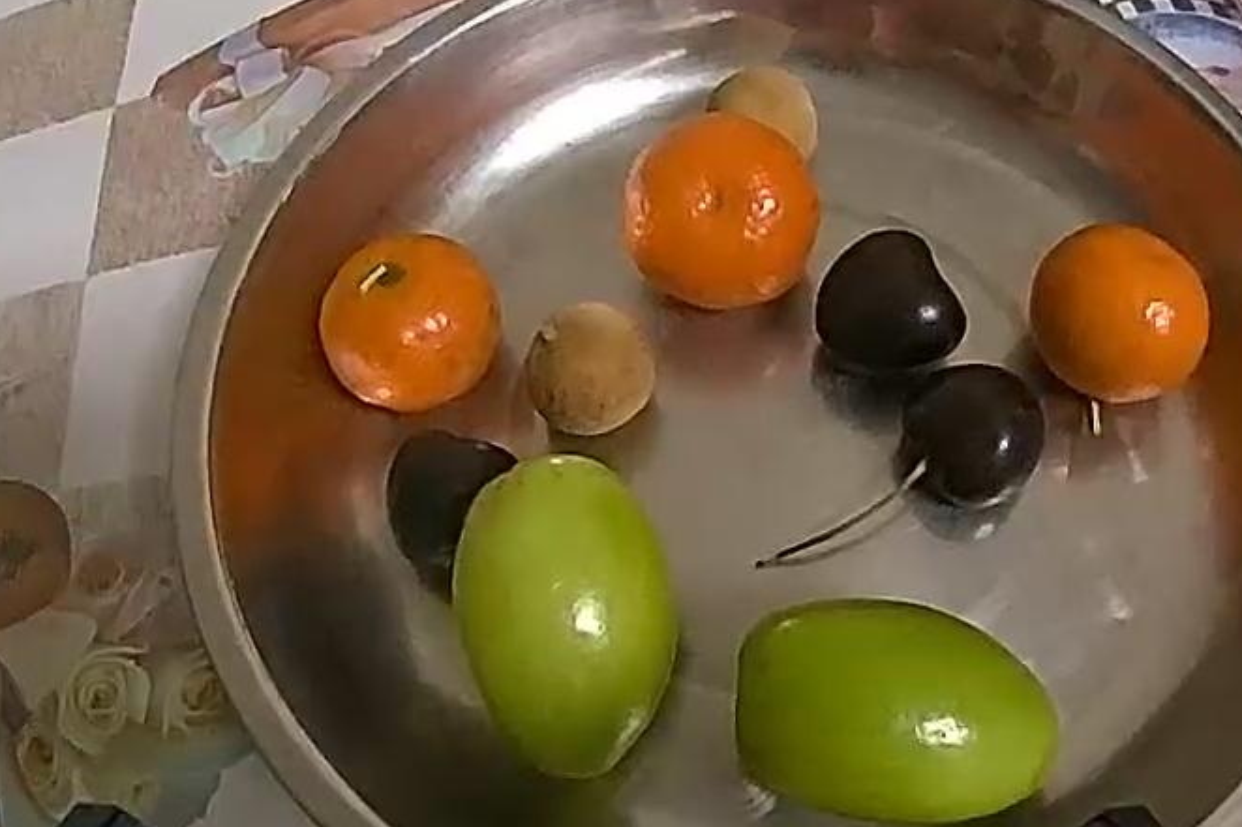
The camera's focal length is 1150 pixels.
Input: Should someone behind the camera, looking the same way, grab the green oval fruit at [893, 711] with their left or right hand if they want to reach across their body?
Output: left
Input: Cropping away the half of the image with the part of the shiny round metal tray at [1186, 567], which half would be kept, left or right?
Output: left
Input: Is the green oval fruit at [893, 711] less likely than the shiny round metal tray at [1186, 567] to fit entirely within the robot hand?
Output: no
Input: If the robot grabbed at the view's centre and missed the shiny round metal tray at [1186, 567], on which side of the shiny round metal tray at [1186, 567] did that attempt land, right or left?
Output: left
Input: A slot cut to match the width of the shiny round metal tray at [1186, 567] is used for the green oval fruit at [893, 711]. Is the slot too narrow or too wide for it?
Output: too wide
